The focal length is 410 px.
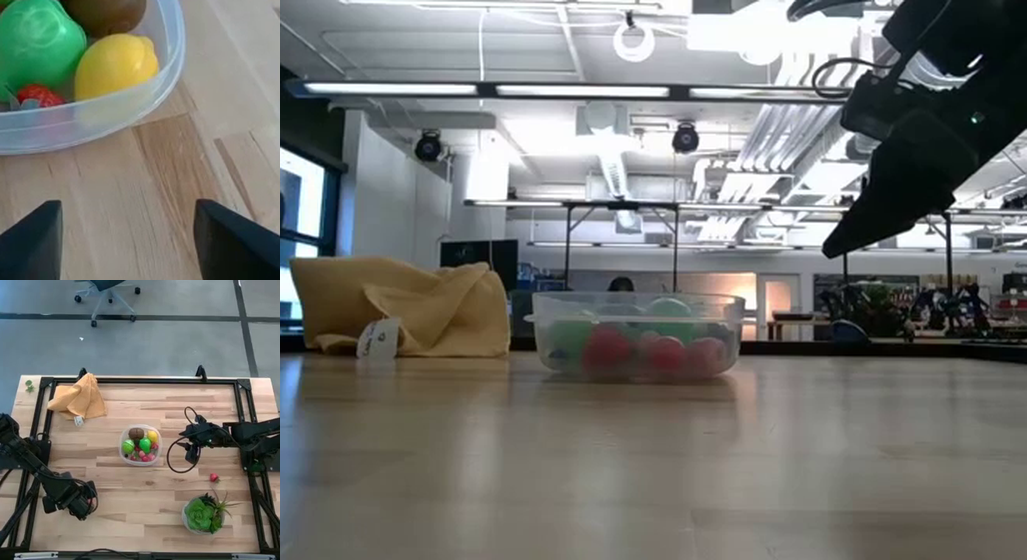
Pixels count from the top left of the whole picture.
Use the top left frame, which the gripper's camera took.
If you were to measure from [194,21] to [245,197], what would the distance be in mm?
131

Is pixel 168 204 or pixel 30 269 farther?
pixel 168 204

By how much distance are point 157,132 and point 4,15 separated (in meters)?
0.106

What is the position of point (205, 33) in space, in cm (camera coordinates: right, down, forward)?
(4.4, -7.3, 28.6)

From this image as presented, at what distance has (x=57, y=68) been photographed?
0.210 m

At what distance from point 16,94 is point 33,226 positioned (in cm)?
14.2

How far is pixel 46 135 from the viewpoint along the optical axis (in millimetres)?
204

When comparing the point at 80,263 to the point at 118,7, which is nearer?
the point at 80,263

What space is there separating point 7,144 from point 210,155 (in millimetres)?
113

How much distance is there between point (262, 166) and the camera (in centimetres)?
23.8

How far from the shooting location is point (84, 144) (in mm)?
229

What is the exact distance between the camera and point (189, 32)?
28.4cm

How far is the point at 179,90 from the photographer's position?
0.258 meters

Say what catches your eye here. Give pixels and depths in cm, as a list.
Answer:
- tupperware [46, 132]: 20.3 cm

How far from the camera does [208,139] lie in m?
0.242

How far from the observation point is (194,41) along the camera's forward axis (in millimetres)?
279

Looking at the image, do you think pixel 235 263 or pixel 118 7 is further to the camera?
pixel 118 7

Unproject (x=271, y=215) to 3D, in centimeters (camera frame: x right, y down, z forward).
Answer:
(6.9, 4.0, 22.3)
